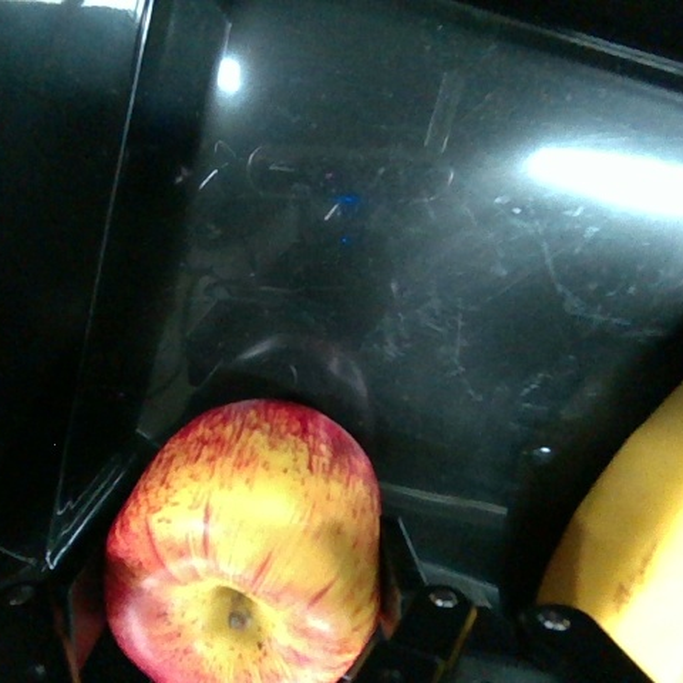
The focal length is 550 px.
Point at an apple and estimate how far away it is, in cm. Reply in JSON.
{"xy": [241, 575], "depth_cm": 11.9}
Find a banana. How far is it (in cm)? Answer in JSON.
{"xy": [642, 561], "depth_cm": 13.6}
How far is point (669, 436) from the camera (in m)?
0.141
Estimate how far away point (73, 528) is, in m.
0.202
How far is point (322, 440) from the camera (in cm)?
14.3
